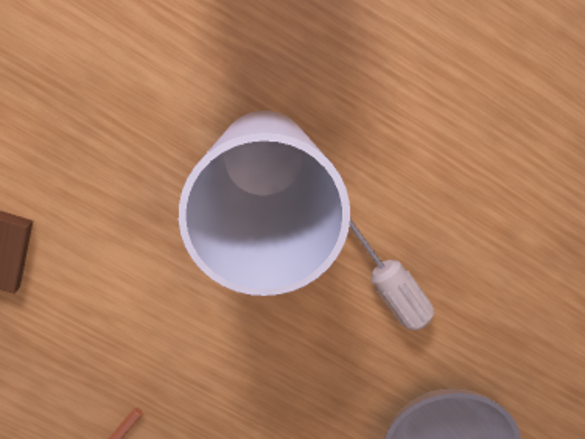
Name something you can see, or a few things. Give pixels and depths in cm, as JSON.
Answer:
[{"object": "cup", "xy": [263, 207], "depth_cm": 35.1}, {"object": "screwdriver", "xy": [399, 288], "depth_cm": 37.0}, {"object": "block", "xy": [5, 251], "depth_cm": 36.1}]

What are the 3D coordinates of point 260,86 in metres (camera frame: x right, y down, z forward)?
(-0.017, -0.067, 0.350)

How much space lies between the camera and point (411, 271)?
15.28 inches

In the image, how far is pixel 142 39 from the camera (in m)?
0.34

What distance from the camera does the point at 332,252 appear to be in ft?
0.90

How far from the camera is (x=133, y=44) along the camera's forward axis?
34.0 centimetres

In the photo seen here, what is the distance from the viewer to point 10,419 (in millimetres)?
412

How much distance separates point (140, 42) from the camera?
34.0cm

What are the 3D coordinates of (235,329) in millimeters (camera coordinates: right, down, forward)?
(-34, 65, 396)

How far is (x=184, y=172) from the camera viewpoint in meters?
0.36

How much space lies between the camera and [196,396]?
411mm
